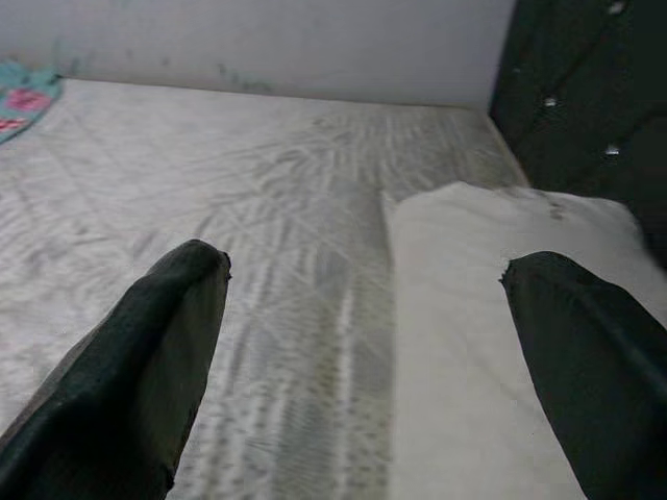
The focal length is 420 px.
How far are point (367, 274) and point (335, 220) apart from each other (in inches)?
6.07

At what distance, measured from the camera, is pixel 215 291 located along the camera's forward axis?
3.67 inches

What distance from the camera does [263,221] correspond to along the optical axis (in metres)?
0.781

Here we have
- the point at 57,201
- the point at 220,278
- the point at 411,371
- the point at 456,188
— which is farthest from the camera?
the point at 57,201

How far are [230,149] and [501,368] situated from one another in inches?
32.40

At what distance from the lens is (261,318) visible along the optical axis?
1.943 ft

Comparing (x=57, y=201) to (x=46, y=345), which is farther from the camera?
(x=57, y=201)

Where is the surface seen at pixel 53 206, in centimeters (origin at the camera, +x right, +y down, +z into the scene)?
(-52.0, -7.9, 78.7)

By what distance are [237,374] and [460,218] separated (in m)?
0.350

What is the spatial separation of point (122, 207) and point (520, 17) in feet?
3.377

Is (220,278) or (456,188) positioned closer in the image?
(220,278)

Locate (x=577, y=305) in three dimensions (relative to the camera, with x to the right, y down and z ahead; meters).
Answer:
(0.044, 0.010, 0.077)

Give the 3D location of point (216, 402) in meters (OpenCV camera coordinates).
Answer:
(-0.135, 0.175, 0.487)

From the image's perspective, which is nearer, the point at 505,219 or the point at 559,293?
the point at 559,293

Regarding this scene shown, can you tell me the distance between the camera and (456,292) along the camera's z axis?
1.498 feet

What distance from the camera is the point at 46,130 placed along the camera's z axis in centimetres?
106.2

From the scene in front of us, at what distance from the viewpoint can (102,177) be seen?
87.9cm

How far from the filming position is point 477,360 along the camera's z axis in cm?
37.9

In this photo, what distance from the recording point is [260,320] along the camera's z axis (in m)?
0.590

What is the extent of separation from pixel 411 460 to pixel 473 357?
104 millimetres

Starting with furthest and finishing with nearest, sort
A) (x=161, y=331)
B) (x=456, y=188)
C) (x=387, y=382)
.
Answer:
1. (x=456, y=188)
2. (x=387, y=382)
3. (x=161, y=331)

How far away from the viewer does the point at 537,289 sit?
92mm

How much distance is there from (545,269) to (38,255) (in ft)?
2.553
